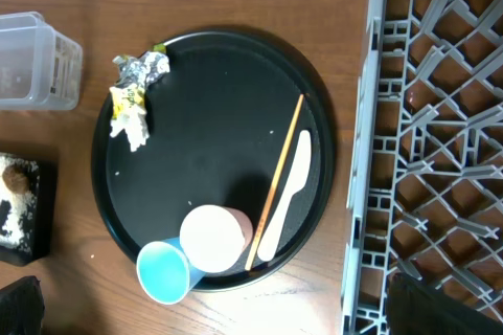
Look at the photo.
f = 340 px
1. Right or left: which way to slide the gripper toward the blue cup?
left
2. Determine the axial distance between the fingertips and the round black tray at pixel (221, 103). Report lengths in mm. Digits only.
406
3. How far ahead, along the approach direction, is the blue cup from the gripper fingers (mm)? Digits only.
264
